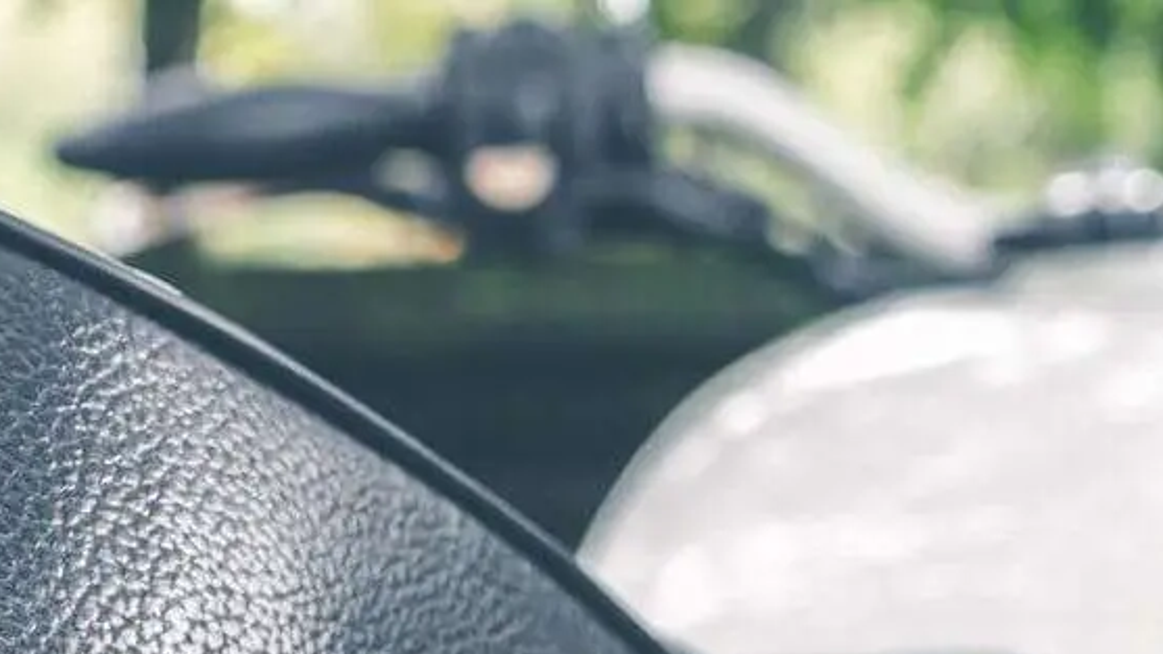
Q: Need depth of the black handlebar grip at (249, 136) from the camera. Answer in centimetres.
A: Measured from the camera, the black handlebar grip at (249, 136) is 131.1 cm away.
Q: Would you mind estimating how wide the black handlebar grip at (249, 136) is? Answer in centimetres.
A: The real-world width of the black handlebar grip at (249, 136) is close to 2.9 cm.
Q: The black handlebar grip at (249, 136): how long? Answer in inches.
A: The longest side of the black handlebar grip at (249, 136) is approximately 4.7 in.
